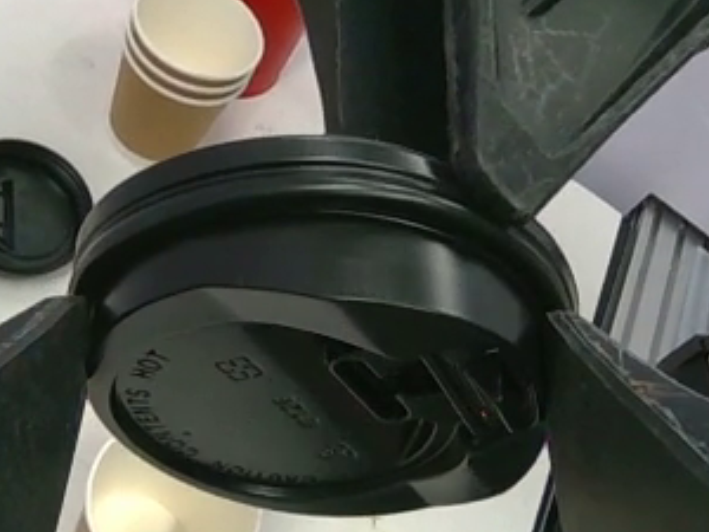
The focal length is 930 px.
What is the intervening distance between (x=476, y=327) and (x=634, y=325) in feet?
2.387

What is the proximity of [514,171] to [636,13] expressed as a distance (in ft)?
0.171

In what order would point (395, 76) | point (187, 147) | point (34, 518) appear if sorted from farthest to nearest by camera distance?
point (187, 147), point (395, 76), point (34, 518)

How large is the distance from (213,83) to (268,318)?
1.560ft

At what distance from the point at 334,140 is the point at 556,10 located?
52mm

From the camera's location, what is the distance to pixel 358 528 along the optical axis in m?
0.593

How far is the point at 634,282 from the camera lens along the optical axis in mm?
851

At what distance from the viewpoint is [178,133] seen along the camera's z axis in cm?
62.8

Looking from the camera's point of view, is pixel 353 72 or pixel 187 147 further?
pixel 187 147

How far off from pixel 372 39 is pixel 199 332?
67 millimetres

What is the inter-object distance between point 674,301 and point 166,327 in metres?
0.796

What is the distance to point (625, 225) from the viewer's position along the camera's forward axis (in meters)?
0.904

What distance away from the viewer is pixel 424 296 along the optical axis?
0.420 ft

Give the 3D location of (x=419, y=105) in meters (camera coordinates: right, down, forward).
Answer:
(0.011, -0.028, 0.161)

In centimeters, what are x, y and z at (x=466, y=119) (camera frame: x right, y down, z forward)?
(1.7, -2.2, 13.7)

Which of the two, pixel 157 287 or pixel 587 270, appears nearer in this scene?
pixel 157 287

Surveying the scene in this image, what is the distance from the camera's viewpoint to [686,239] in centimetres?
92.4

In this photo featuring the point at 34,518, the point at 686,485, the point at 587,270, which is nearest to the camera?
the point at 686,485

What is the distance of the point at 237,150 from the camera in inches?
5.20

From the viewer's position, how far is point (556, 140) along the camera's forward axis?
0.146m

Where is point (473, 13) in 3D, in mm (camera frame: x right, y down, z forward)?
(19, -40, 144)

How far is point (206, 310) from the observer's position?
0.132 metres

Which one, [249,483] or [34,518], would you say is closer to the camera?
[34,518]
